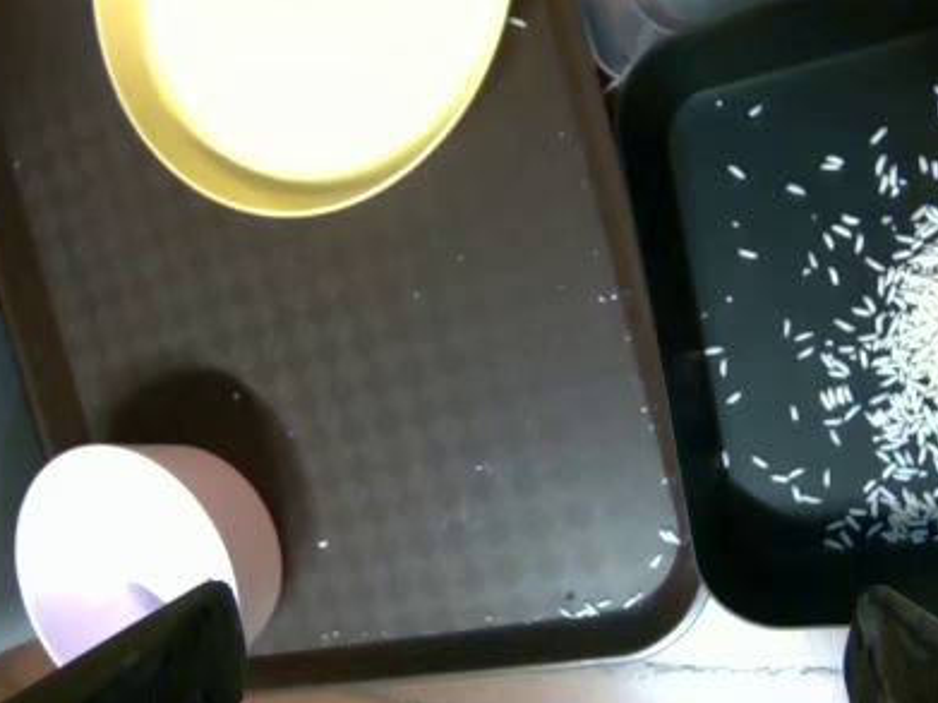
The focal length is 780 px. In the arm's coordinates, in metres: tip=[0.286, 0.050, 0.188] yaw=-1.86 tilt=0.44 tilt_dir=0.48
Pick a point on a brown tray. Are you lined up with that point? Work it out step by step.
Brown tray: pixel (394, 346)
Where the gripper would land: (707, 403)
Offset right in the image ≈ -0.126 m
Offset up in the image ≈ 0.016 m
Image right, in the arm's axes = (cos(yaw), sin(yaw)) = (cos(-1.86), sin(-1.86)) = (-0.285, -0.958)
Image up, in the arm's axes = (-sin(yaw), cos(yaw)) = (0.958, -0.285)
Move = offset right * image right + offset up * image up = -0.126 * (-0.285, -0.958) + 0.016 * (0.958, -0.285) = (0.051, 0.116) m
New position = tip + move = (0.286, 0.050) + (0.051, 0.116) = (0.337, 0.166) m
Length of the move = sqrt(0.051^2 + 0.116^2) = 0.127 m
Lined up (within 0.02 m)? 0.127 >= 0.02, so no
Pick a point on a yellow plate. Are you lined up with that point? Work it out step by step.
Yellow plate: pixel (298, 49)
Where the gripper would land: (707, 403)
Offset right in the image ≈ -0.165 m
Offset up in the image ≈ 0.136 m
Image right, in the arm's axes = (cos(yaw), sin(yaw)) = (cos(-1.86), sin(-1.86)) = (-0.285, -0.958)
Image up, in the arm's axes = (-sin(yaw), cos(yaw)) = (0.958, -0.285)
Move = offset right * image right + offset up * image up = -0.165 * (-0.285, -0.958) + 0.136 * (0.958, -0.285) = (0.177, 0.119) m
New position = tip + move = (0.286, 0.050) + (0.177, 0.119) = (0.463, 0.169) m
Length of the move = sqrt(0.177^2 + 0.119^2) = 0.213 m
Lined up (within 0.02 m)? 0.213 >= 0.02, so no
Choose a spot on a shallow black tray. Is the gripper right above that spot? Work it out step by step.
Shallow black tray: pixel (838, 58)
Where the gripper would land: (707, 403)
Offset right in the image ≈ 0.039 m
Offset up in the image ≈ 0.116 m
Image right, in the arm's axes = (cos(yaw), sin(yaw)) = (cos(-1.86), sin(-1.86)) = (-0.285, -0.958)
Image up, in the arm's axes = (-sin(yaw), cos(yaw)) = (0.958, -0.285)
Move = offset right * image right + offset up * image up = 0.039 * (-0.285, -0.958) + 0.116 * (0.958, -0.285) = (0.100, -0.070) m
New position = tip + move = (0.286, 0.050) + (0.100, -0.070) = (0.386, -0.020) m
Length of the move = sqrt(0.100^2 + (-0.070)^2) = 0.122 m
Lined up (within 0.02 m)? 0.122 >= 0.02, so no
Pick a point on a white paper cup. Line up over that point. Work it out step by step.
White paper cup: pixel (145, 517)
Where the gripper would land: (707, 403)
Offset right in the image ≈ -0.254 m
Offset up in the image ≈ -0.066 m
Image right, in the arm's axes = (cos(yaw), sin(yaw)) = (cos(-1.86), sin(-1.86)) = (-0.285, -0.958)
Image up, in the arm's axes = (-sin(yaw), cos(yaw)) = (0.958, -0.285)
Move = offset right * image right + offset up * image up = -0.254 * (-0.285, -0.958) + (-0.066) * (0.958, -0.285) = (0.009, 0.262) m
New position = tip + move = (0.286, 0.050) + (0.009, 0.262) = (0.295, 0.312) m
Length of the move = sqrt(0.009^2 + 0.262^2) = 0.262 m
Already lined up (within 0.02 m)? 0.262 >= 0.02, so no
